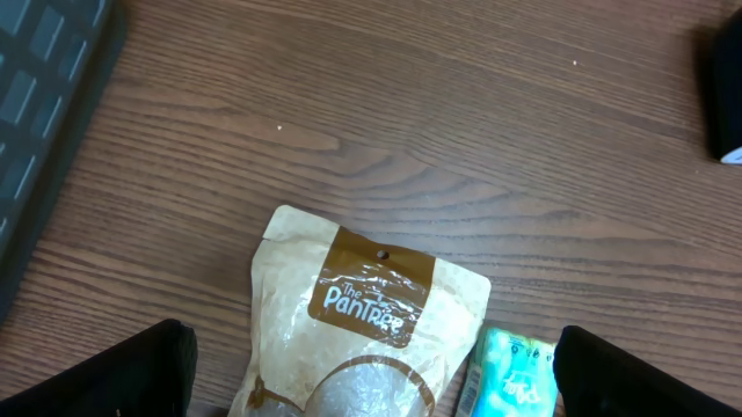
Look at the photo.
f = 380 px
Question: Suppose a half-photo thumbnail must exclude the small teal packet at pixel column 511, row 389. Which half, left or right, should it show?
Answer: Left

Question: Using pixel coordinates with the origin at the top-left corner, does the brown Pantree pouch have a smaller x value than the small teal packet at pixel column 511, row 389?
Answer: Yes

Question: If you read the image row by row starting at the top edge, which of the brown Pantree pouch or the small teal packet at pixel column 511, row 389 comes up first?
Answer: The brown Pantree pouch

